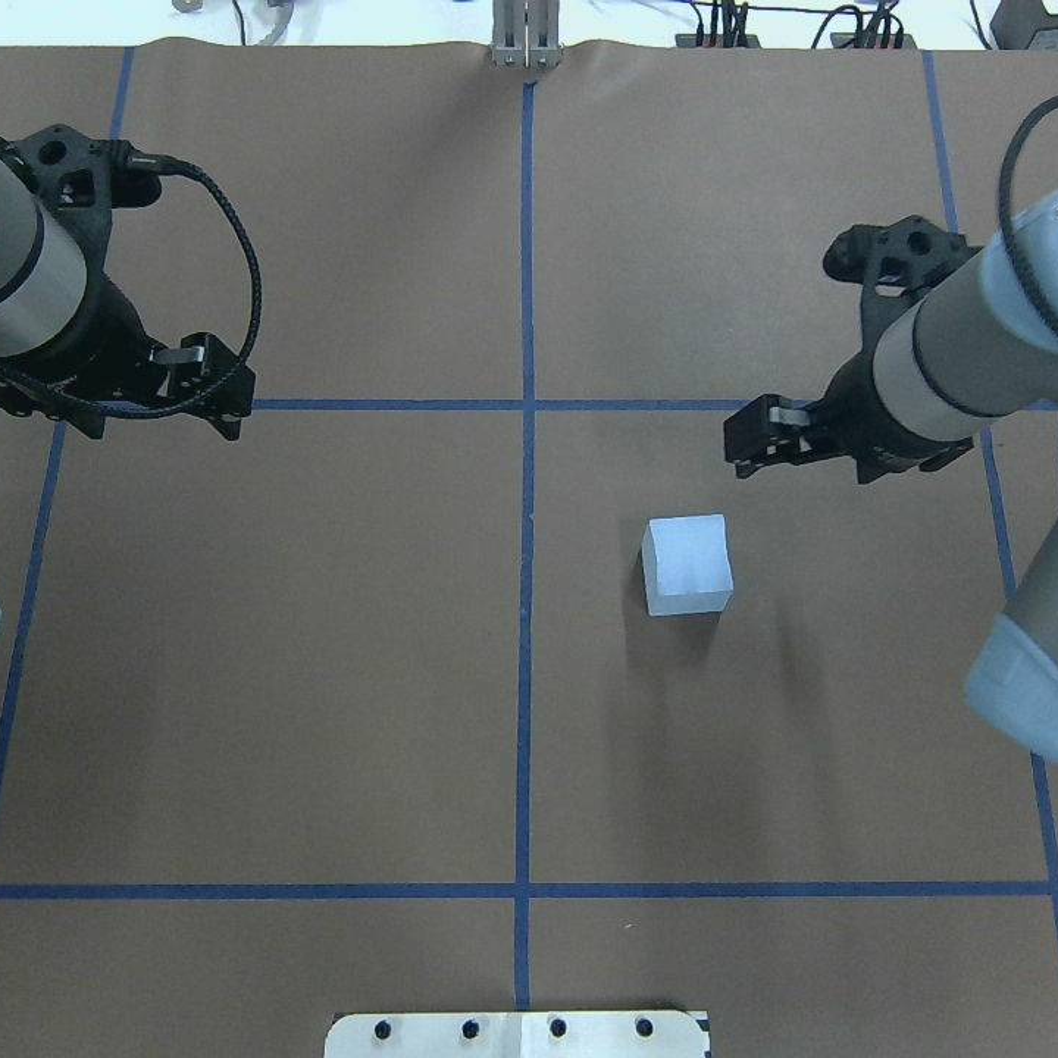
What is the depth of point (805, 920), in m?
0.756
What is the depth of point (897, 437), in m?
0.571
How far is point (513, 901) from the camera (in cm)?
75.6
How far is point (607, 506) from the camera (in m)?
0.865
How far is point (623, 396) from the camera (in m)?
0.902
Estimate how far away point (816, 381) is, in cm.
90.7
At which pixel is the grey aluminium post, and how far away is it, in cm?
(525, 34), 99.1 cm
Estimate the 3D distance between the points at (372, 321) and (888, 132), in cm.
54.0
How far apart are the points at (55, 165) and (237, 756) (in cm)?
44.6
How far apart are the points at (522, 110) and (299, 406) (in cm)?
38.1
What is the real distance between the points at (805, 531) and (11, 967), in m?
0.686
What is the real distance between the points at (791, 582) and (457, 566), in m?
0.275
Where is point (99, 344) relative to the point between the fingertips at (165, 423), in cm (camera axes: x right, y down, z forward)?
2.3, -2.5, -15.0
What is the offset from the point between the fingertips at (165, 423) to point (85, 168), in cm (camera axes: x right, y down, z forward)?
1.2, -11.8, -14.0
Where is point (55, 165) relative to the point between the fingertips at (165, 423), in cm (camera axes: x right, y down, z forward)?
-0.4, -11.9, -14.0
